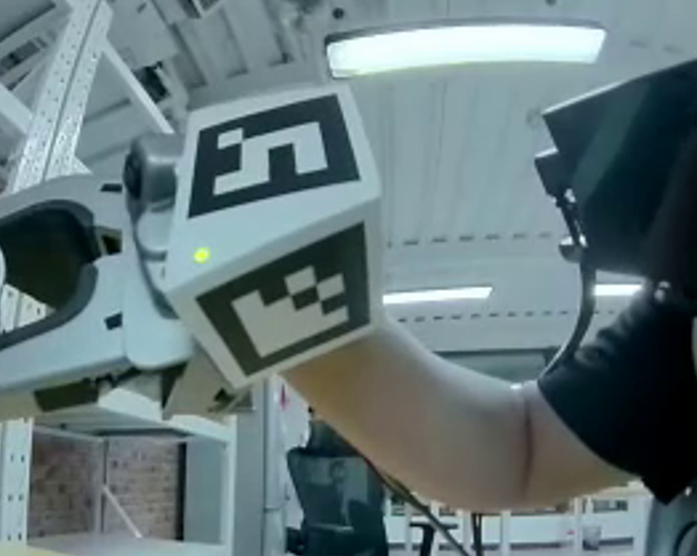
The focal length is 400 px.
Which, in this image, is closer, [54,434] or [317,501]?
[54,434]

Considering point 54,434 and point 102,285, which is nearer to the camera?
point 102,285

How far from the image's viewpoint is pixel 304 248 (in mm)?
120

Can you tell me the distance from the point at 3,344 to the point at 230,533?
1.303 metres

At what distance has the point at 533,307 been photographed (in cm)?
511.1

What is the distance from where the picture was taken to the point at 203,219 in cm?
12.1

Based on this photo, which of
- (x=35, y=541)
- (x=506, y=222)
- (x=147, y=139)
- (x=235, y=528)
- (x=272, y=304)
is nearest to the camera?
(x=272, y=304)

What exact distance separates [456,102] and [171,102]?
5.072 feet

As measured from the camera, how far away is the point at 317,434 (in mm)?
1703

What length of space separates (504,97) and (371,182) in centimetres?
269.6

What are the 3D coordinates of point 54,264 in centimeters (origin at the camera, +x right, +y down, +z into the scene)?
(-14.6, -1.7, 17.5)

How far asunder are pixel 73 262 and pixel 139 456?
1.890 meters

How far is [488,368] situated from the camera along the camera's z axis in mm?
5304

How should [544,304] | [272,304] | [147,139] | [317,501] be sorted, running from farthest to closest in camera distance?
1. [544,304]
2. [317,501]
3. [147,139]
4. [272,304]

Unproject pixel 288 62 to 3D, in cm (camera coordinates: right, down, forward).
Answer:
(-25.0, -112.9, 213.5)

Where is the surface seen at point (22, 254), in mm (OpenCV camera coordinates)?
(-158, -24, 165)

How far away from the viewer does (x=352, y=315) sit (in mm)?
152

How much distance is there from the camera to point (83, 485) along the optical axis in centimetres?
117.4

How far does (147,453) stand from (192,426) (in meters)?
1.038

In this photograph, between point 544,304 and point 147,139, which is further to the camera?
point 544,304

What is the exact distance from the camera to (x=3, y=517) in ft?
1.084

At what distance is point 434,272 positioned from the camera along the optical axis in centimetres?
423.8

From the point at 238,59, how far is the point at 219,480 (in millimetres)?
2238
